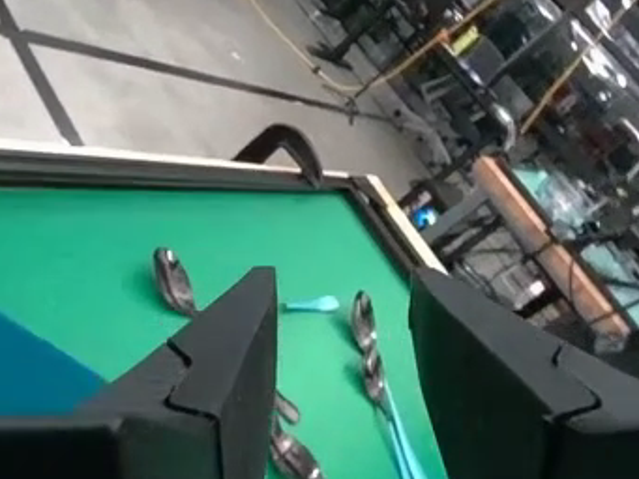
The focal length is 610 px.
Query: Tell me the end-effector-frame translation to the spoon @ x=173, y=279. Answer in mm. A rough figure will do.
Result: left by 97, then down by 161, then forward by 303
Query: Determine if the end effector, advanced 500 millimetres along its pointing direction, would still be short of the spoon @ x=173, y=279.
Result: no
